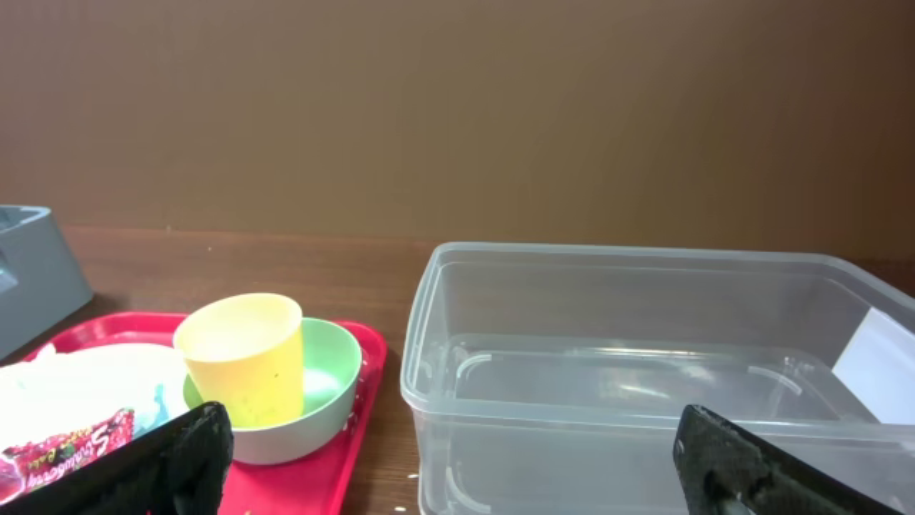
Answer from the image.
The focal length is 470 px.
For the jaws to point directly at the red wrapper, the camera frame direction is down.
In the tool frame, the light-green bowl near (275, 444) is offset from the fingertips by 10.9 cm left, 15.0 cm down and 13.6 cm forward.
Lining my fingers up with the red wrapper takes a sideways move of 24.7 cm left.
